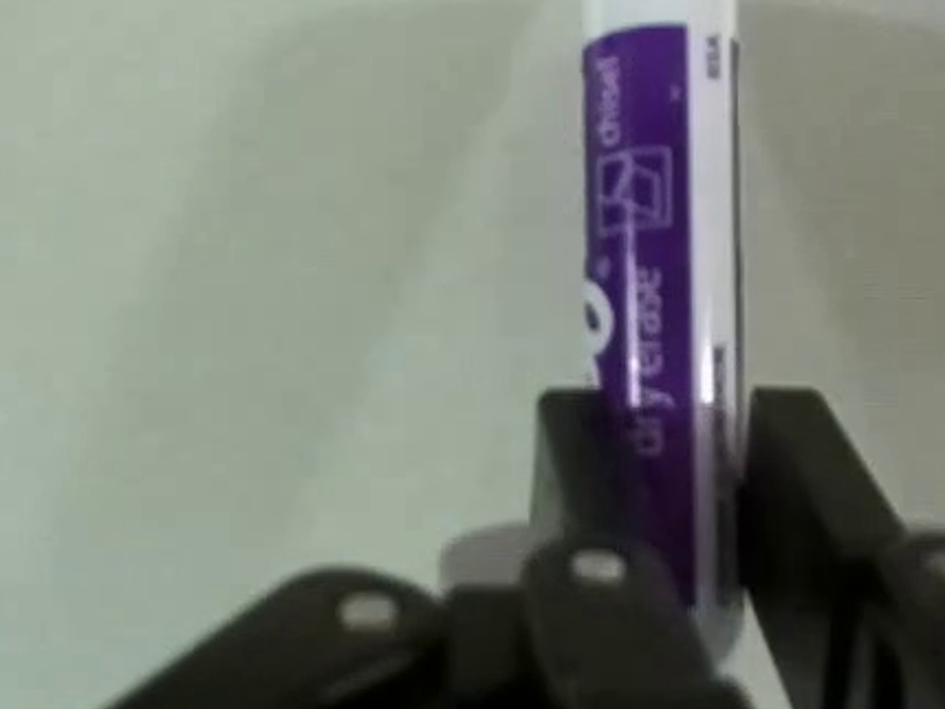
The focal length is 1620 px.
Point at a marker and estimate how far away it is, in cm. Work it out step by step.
Position in the image: (661, 168)
Opposite edges: (584, 265), (738, 262)
Apparent size = sqrt((738 - 584)^2 + (265 - 262)^2) = 154 px
Physical size: about 1.6 cm
Distance = focal length * physical size / apparent size = 1620 * 1.6 / 154 = 16.8 cm
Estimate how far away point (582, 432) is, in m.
0.157
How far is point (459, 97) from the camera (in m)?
0.208
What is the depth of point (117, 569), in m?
0.213
